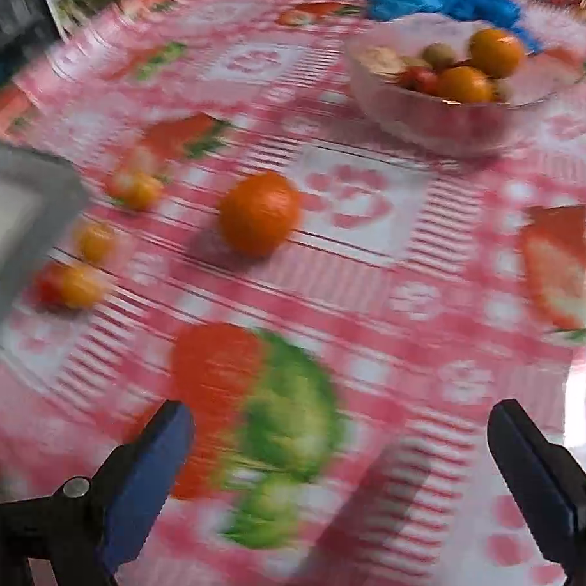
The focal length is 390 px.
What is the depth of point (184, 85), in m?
0.26
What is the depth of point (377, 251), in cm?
17.7
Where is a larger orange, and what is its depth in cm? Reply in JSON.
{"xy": [260, 222], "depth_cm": 15.4}
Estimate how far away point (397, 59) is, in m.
0.20
